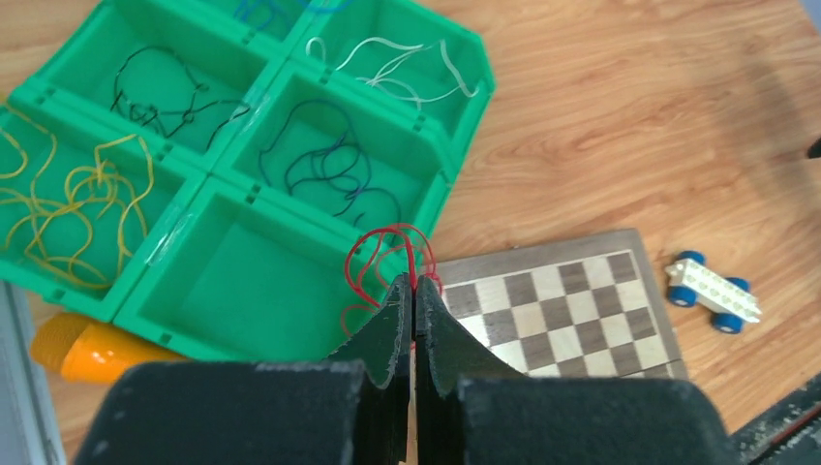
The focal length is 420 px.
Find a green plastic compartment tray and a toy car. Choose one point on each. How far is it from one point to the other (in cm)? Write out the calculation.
Green plastic compartment tray: pixel (252, 309), depth ≈ 36.5 cm
Toy car: pixel (708, 290), depth ≈ 45.7 cm
Offset across the image ≈ 46.5 cm
Depth offset = 45.7 - 36.5 = 9.2 cm
Total distance = sqrt(offset across the image^2 + depth offset^2) = sqrt(46.5^2 + 9.2^2) = 47.4 cm
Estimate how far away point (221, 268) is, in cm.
36.8
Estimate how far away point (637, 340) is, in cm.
42.3
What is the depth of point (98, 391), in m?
0.33
